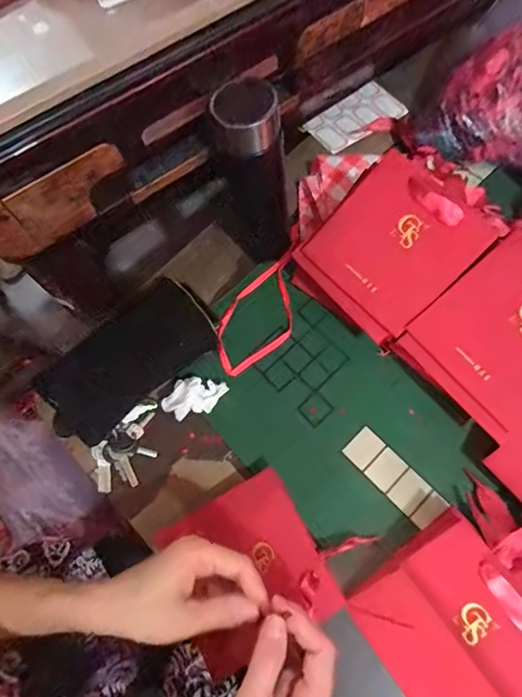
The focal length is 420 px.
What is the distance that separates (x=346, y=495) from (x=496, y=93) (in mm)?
506

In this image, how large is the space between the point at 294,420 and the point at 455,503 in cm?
18.2

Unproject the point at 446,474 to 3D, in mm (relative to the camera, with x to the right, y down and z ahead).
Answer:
(191, 131, 438)

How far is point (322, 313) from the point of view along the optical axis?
50.9 centimetres

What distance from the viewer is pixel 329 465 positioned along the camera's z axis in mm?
462

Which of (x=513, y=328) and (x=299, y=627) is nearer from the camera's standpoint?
(x=299, y=627)

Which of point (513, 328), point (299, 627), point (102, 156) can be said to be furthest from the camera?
point (513, 328)

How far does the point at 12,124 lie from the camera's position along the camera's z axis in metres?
0.304

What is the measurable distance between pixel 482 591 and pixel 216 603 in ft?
0.756

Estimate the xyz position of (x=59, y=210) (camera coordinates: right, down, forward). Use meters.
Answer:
(-0.173, -0.119, 0.364)

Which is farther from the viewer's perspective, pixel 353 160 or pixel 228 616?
pixel 353 160

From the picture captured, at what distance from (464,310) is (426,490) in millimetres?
188

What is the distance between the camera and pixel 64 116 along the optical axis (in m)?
0.315

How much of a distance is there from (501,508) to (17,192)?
51.1cm

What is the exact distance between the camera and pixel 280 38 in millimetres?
375

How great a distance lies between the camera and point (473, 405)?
0.430 metres

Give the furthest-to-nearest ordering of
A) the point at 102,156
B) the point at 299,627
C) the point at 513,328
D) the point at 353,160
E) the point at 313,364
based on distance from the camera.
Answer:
1. the point at 353,160
2. the point at 313,364
3. the point at 513,328
4. the point at 102,156
5. the point at 299,627

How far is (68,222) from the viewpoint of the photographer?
380 millimetres

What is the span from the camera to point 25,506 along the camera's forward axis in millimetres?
789

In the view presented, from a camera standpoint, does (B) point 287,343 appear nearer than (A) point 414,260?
No

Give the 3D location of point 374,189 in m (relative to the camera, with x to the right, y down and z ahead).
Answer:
(0.118, -0.165, 0.439)

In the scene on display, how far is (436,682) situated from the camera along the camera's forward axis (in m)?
0.367

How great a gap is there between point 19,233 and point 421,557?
45.6 centimetres
